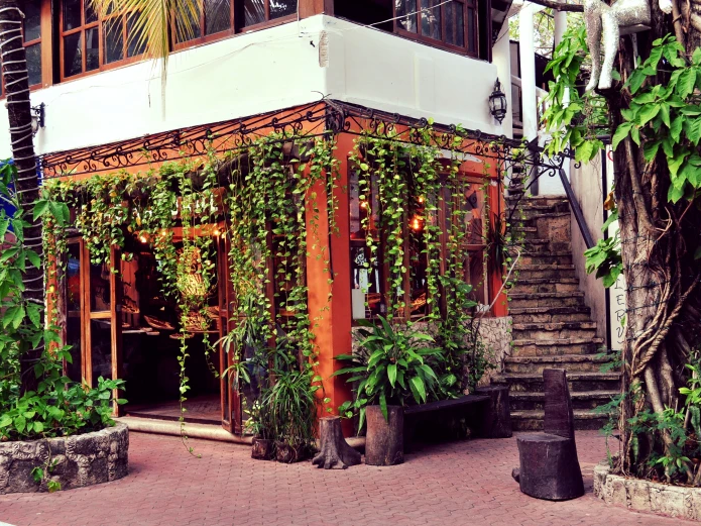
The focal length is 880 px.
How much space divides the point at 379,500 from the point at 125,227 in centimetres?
548

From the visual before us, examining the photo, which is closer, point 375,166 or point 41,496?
point 41,496

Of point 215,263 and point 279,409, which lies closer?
point 279,409

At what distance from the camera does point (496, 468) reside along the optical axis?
7984mm

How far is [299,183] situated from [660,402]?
3.77 metres

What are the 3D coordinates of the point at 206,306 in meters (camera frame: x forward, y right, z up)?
(10.13, -1.67, -0.50)

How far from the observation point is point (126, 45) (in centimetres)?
1056

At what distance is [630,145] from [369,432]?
3525mm

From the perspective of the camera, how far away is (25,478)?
7278 millimetres

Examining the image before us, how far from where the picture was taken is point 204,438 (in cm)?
976

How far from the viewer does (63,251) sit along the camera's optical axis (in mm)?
10440

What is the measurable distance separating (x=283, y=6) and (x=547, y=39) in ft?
73.1

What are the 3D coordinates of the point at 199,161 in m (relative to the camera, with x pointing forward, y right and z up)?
(8.94, -1.54, 1.04)

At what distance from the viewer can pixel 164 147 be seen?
909 centimetres

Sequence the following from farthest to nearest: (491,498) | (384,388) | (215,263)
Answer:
(215,263)
(384,388)
(491,498)

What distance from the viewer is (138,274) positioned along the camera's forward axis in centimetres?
1152

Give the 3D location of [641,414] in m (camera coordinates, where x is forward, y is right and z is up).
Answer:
(6.37, 2.11, -1.09)

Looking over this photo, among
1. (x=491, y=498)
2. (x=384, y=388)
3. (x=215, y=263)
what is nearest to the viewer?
(x=491, y=498)

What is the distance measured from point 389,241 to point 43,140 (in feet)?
17.5

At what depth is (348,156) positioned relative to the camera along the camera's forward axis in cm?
858

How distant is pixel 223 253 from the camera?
32.3 feet

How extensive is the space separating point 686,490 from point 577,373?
14.4 feet

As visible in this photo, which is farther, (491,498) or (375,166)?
(375,166)
